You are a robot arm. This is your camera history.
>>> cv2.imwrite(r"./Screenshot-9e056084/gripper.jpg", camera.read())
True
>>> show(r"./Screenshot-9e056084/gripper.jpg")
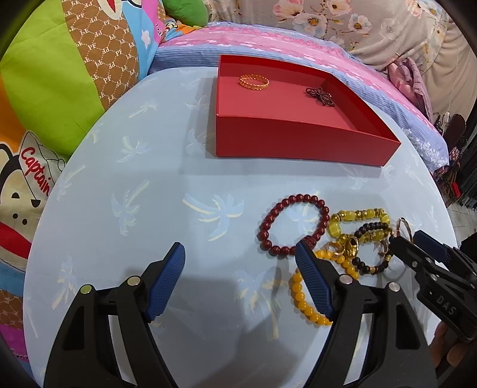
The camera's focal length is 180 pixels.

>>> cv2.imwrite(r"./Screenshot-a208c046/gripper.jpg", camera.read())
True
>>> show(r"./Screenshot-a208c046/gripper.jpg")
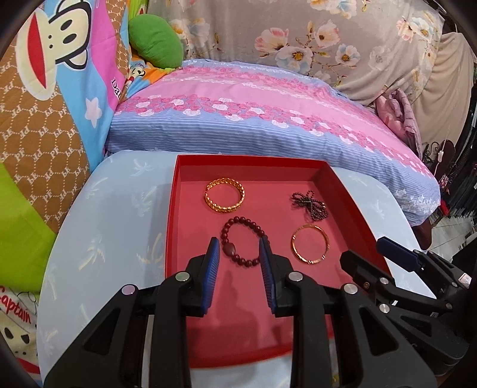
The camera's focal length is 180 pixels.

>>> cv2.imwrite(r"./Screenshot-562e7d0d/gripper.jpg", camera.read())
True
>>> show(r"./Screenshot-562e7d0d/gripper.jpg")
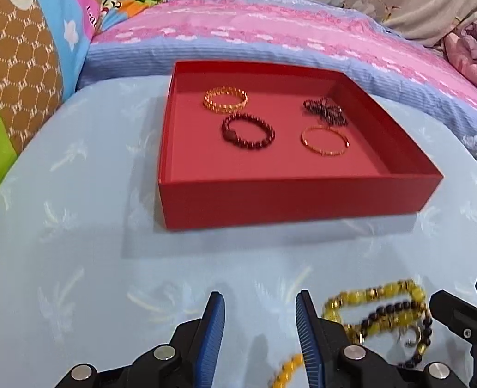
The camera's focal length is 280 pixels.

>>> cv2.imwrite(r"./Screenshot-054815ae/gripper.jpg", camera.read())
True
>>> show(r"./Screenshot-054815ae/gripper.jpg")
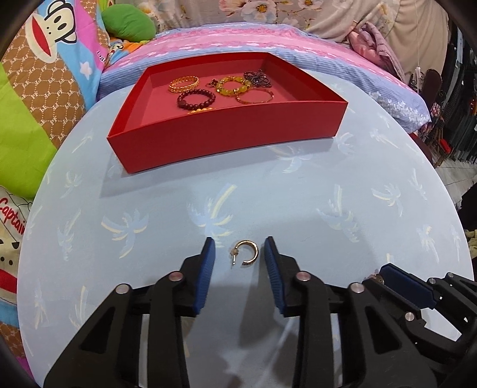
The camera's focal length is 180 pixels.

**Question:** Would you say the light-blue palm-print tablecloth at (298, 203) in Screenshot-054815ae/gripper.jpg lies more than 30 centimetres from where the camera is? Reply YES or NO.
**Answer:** NO

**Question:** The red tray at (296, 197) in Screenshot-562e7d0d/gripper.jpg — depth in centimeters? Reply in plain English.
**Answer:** 19.8 centimetres, roughly.

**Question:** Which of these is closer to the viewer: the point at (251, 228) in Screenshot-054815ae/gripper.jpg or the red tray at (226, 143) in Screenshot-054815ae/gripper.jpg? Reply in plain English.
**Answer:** The point at (251, 228) in Screenshot-054815ae/gripper.jpg.

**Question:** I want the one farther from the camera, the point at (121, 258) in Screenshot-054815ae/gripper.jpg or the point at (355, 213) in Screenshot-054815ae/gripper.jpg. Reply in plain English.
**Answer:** The point at (355, 213) in Screenshot-054815ae/gripper.jpg is further.

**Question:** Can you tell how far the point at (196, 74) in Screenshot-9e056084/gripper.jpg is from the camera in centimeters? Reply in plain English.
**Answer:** 31.7 centimetres, roughly.

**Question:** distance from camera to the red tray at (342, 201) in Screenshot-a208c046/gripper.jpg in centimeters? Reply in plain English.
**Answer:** 24.4 centimetres, roughly.

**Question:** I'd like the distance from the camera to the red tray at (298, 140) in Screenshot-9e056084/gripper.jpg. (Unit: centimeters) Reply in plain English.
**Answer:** Roughly 16.6 centimetres from the viewpoint.

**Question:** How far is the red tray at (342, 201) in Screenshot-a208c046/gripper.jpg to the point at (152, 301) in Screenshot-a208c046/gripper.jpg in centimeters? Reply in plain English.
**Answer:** 26.7 centimetres

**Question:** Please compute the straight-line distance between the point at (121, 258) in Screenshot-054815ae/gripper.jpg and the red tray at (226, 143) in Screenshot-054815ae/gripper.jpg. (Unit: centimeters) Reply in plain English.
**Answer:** About 13.6 centimetres apart.

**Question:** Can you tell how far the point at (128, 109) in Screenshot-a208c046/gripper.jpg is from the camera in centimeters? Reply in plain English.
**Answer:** 34.4 centimetres.

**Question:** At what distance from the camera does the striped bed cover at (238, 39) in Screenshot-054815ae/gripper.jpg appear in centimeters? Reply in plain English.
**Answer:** The striped bed cover at (238, 39) in Screenshot-054815ae/gripper.jpg sits about 46.0 centimetres away.

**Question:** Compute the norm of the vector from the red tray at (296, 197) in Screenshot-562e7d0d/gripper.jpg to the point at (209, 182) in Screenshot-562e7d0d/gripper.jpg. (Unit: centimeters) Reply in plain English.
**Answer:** It's about 6.3 centimetres.

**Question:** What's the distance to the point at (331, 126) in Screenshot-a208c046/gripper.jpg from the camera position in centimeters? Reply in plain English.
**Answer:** 45.5 centimetres from the camera.

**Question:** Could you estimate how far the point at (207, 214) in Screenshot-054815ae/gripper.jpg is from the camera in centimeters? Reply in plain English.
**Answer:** 14.1 centimetres or so.

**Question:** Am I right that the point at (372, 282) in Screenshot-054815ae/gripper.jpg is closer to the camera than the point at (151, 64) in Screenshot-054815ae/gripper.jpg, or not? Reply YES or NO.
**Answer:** YES

